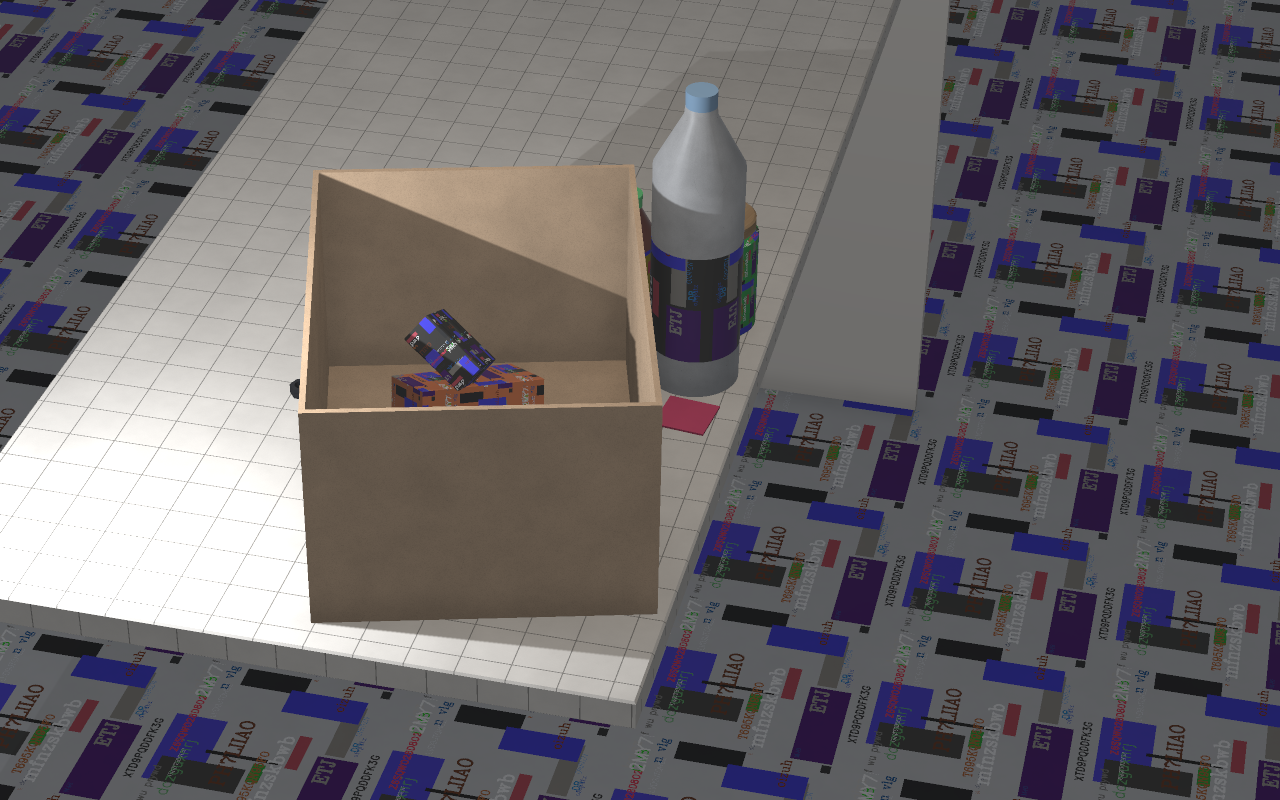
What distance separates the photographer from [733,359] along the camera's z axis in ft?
9.248

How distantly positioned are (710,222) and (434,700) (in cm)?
134.4

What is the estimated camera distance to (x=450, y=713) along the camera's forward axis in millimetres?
3859

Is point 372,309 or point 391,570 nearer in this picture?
point 391,570

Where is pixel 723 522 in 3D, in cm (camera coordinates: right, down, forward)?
(12.0, 17.7, 421.7)

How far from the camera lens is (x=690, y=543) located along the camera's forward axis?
2.625 meters

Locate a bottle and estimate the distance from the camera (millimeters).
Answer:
(697,250), 2724 millimeters

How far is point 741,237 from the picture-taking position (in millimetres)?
2749

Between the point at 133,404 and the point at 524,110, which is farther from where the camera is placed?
the point at 524,110

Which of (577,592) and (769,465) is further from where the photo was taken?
(769,465)

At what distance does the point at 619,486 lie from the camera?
8.074ft

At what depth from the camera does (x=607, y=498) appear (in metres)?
2.467

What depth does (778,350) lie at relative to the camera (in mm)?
4458

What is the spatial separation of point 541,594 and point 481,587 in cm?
5.2

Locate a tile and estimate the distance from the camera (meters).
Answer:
[688,415], 2.789 meters

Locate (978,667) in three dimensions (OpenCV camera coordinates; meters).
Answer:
(0.458, 0.362, 3.955)

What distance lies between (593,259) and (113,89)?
8.729ft

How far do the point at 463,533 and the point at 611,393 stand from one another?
37.8 cm

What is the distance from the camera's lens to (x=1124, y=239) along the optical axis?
16.032 ft
